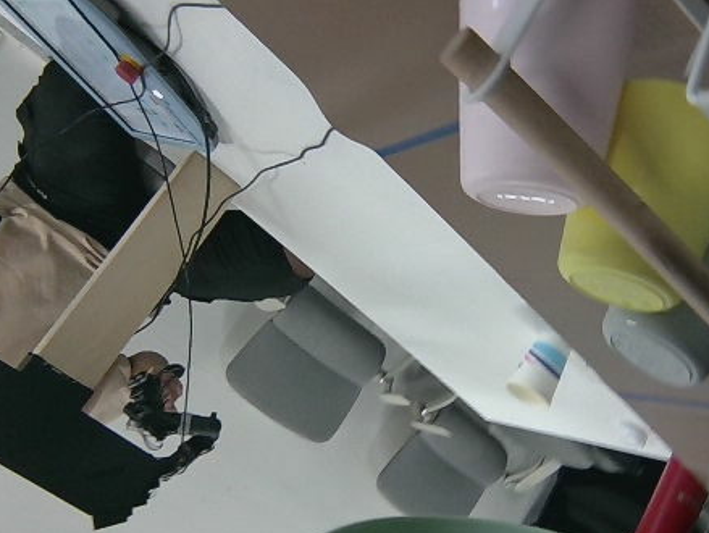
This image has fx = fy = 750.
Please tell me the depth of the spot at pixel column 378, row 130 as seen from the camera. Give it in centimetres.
65.5 cm

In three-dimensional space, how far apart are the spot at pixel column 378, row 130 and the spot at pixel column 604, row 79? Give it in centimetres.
36.9 cm

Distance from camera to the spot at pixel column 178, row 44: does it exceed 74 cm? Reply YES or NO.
YES

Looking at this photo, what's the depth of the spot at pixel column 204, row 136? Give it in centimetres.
110.0 cm

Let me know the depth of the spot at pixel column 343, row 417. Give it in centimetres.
270.7 cm

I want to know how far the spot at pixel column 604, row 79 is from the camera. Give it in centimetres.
29.7 cm

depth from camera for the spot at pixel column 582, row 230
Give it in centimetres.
32.4 cm

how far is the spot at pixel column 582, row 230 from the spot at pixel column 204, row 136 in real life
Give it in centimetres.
85.3 cm

